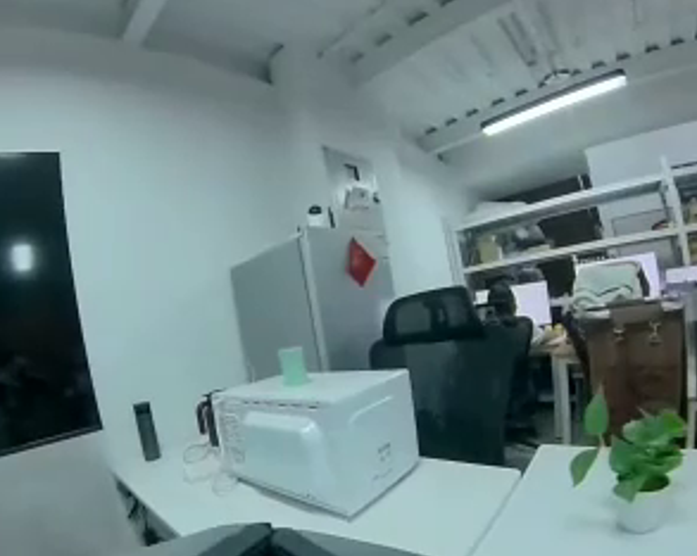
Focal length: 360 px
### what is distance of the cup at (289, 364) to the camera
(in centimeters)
About 83.7 centimeters

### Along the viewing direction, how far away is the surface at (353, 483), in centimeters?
About 64.2 centimeters

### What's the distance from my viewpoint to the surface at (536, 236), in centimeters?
About 458.5 centimeters

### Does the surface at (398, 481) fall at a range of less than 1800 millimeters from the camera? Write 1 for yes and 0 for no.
1

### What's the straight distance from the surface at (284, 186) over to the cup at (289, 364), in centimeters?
About 148.4 centimeters

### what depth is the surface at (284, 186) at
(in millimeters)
About 2097 millimeters

